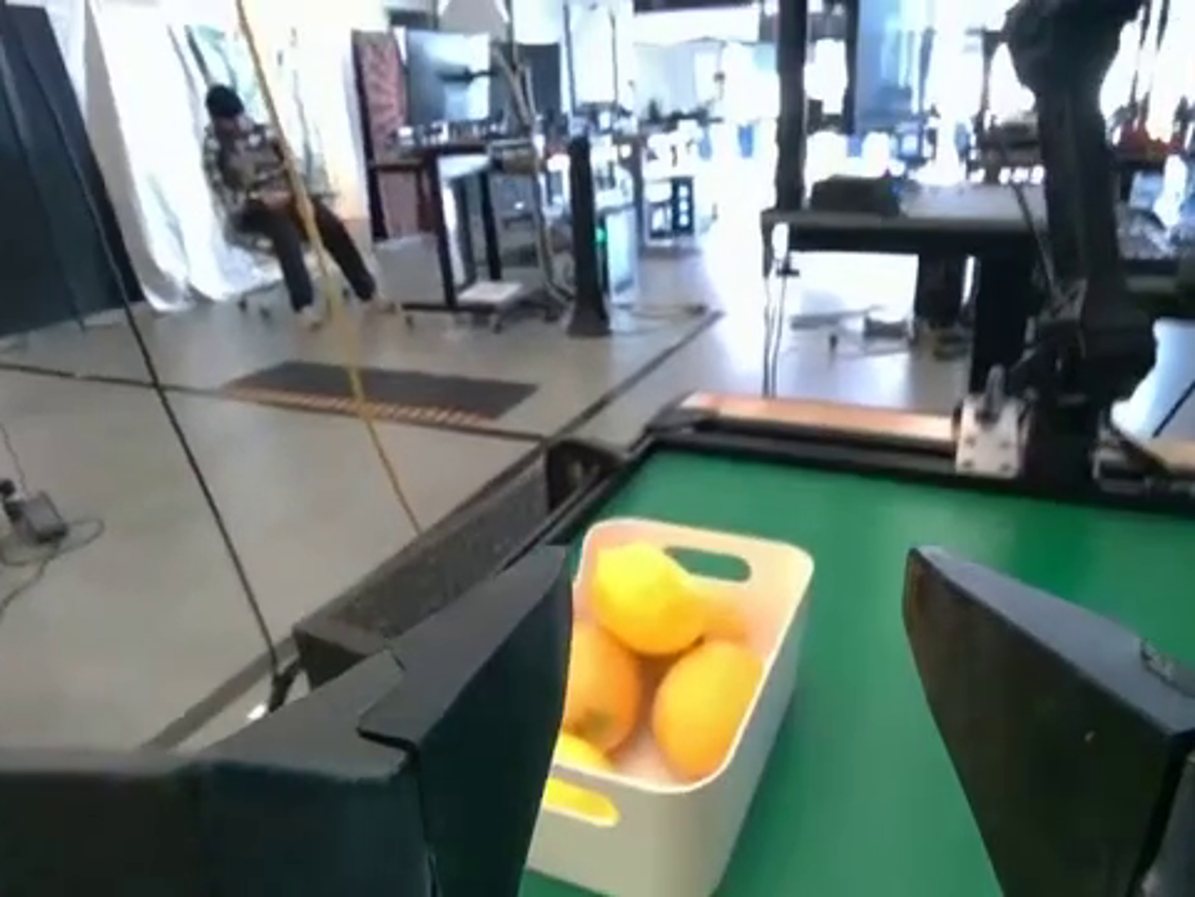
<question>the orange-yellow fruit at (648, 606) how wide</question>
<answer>About 6.6 cm</answer>
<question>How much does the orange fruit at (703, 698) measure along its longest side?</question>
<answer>About 6.7 cm</answer>
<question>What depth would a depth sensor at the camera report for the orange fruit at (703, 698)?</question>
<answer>About 38.8 cm</answer>
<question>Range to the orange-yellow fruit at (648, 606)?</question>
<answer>About 41.1 cm</answer>
